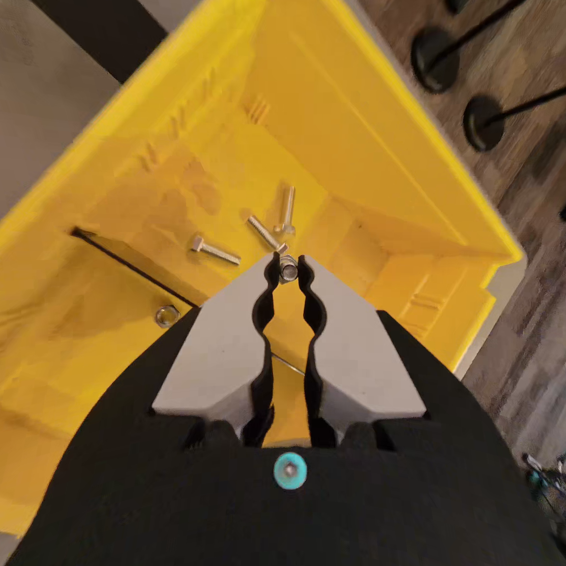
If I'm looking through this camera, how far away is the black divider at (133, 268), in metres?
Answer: approx. 0.135m
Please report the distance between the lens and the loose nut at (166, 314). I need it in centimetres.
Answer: approx. 19.9cm
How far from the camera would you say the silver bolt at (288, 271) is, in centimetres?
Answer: approx. 13.5cm
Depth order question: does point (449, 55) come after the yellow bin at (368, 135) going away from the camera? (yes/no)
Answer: yes
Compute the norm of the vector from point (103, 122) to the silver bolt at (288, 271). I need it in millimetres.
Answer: approx. 90mm
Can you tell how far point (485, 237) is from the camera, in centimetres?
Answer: approx. 17.3cm
